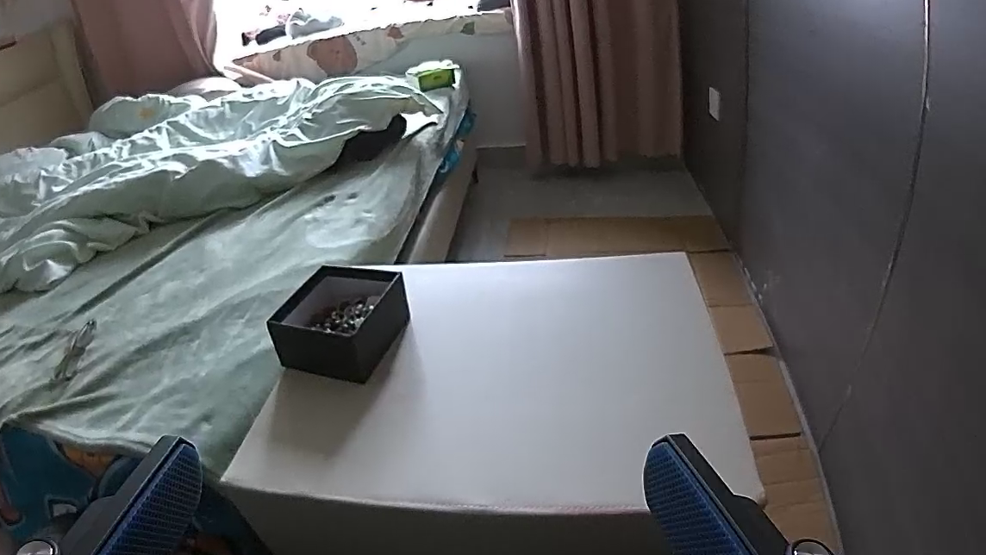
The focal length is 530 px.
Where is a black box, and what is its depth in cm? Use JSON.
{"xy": [315, 351], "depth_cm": 50.6}
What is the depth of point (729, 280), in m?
1.22
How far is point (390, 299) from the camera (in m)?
0.53
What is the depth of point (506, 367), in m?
0.49
